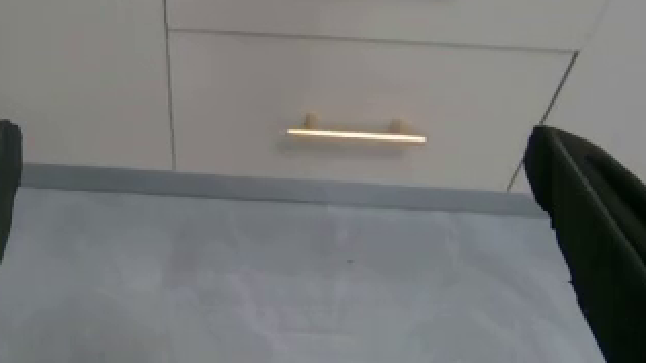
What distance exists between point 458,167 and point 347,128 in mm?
159

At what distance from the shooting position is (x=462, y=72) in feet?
2.326

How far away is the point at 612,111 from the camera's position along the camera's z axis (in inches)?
30.28

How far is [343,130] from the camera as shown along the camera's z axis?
0.769m

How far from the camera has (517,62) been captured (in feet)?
2.305

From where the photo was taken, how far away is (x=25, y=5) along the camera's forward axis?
60.4cm

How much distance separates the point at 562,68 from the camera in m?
0.714

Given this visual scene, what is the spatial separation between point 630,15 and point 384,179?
323mm

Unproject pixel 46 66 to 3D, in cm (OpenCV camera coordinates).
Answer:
(-29.0, -12.1, 66.6)

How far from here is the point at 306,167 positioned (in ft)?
2.712

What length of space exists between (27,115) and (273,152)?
29.0 centimetres

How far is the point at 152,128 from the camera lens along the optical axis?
74.9 cm

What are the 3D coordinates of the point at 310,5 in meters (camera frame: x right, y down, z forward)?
(-0.013, -0.166, 0.627)

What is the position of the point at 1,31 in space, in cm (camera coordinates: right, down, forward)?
(-32.1, -15.0, 62.6)

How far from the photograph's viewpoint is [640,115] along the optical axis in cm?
77.8

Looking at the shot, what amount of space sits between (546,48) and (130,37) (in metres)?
0.412
